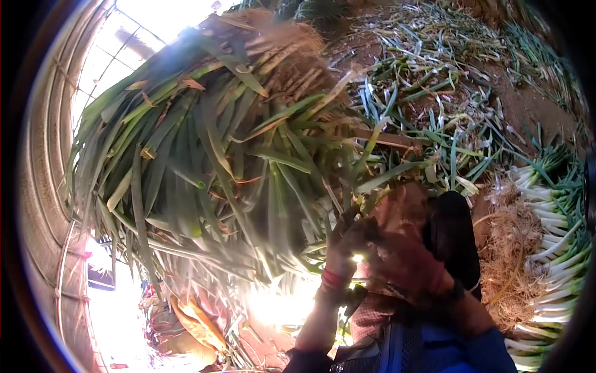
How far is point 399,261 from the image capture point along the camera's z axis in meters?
0.28

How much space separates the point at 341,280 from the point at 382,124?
1.958ft

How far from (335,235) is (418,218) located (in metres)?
0.29

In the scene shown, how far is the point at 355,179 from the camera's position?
2.193 ft

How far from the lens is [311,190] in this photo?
531 mm

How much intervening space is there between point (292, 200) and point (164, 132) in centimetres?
36.3

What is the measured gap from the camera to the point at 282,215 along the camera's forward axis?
1.604 feet

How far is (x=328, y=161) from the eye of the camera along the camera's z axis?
2.231 ft

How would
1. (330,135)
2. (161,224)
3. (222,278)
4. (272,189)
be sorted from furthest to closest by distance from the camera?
(330,135) > (222,278) > (272,189) > (161,224)

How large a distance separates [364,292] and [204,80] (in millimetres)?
699

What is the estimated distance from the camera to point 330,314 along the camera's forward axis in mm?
312

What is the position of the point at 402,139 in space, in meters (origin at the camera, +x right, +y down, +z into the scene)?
(0.330, -0.181, 0.616)

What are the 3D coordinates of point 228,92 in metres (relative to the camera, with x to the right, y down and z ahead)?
(-0.225, -0.266, 0.438)

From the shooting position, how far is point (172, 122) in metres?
0.34

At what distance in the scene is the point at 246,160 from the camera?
49.7 centimetres

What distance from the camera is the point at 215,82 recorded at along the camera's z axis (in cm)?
45.8

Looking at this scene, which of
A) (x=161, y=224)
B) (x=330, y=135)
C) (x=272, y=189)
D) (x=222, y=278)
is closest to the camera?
(x=161, y=224)

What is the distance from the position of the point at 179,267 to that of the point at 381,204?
2.227 feet

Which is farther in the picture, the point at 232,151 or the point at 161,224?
the point at 232,151

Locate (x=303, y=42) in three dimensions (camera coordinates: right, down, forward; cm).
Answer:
(-2.4, -48.8, 49.2)

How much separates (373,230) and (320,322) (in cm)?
21.7

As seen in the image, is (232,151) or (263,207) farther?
(263,207)
